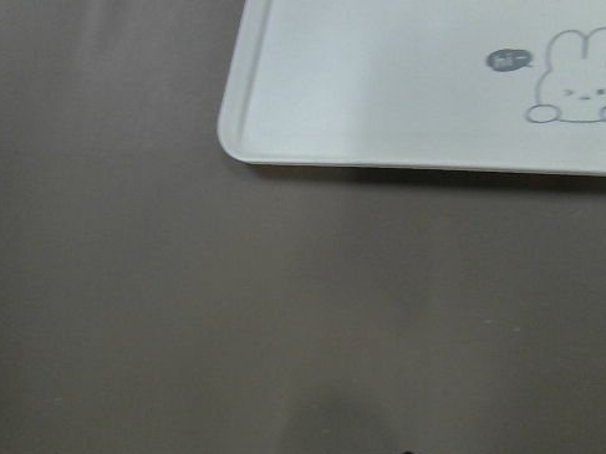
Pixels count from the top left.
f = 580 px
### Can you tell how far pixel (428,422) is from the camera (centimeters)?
About 31.9 centimeters from the camera.

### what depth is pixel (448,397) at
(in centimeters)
31.8 centimeters or so.

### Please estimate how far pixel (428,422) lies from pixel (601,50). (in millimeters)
Approximately 242 millimeters.

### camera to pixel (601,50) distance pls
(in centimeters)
That's 33.4 centimeters.

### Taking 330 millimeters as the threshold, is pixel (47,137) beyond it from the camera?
Yes

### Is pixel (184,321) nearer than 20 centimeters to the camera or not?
No

